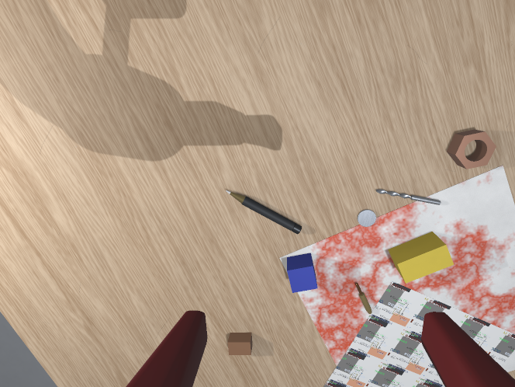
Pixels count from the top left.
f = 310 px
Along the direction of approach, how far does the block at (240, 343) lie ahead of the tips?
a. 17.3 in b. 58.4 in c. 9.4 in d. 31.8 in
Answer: c. 9.4 in
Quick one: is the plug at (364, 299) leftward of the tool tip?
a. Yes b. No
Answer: b. No
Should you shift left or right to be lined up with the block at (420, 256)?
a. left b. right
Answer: b. right
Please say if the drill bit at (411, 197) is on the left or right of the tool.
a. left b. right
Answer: b. right
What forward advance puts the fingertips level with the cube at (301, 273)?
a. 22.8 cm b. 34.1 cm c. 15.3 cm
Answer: a. 22.8 cm
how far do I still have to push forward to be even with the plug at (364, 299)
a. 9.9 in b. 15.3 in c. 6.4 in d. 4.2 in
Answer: a. 9.9 in
